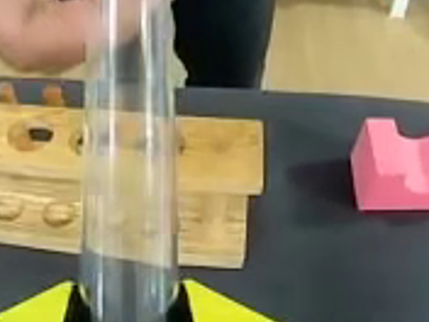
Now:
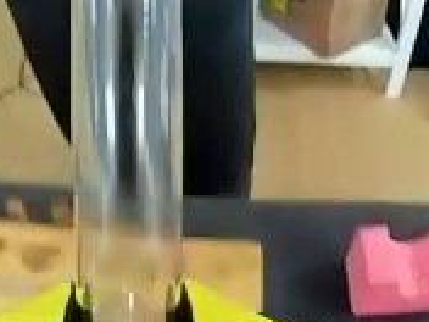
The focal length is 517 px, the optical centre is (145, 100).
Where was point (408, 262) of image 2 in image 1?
[416, 156]
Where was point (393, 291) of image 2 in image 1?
[401, 184]
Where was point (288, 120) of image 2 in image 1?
[292, 31]
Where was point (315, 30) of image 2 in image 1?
out of view
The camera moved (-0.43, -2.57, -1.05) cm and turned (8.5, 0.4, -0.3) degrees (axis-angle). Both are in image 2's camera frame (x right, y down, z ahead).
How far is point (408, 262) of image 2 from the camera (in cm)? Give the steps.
In image 1: (416, 156)
Lens distortion: too large to triangulate
Depth ≈ 28.2 cm
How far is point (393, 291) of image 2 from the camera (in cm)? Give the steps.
In image 1: (401, 184)
Lens distortion: too large to triangulate
Depth ≈ 26.6 cm
